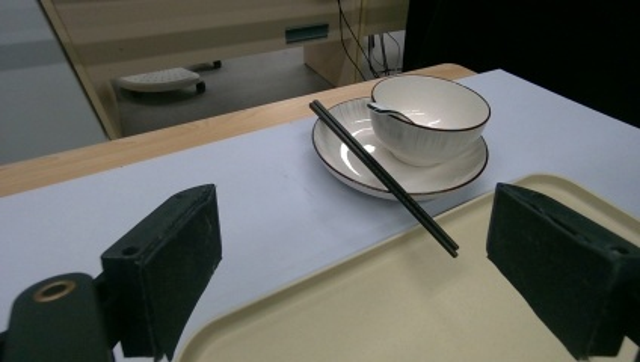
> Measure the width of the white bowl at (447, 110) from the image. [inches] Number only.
4.3
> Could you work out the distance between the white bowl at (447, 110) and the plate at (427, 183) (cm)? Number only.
9.1
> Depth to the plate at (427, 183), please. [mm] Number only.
324
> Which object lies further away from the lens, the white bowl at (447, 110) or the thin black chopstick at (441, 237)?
white bowl
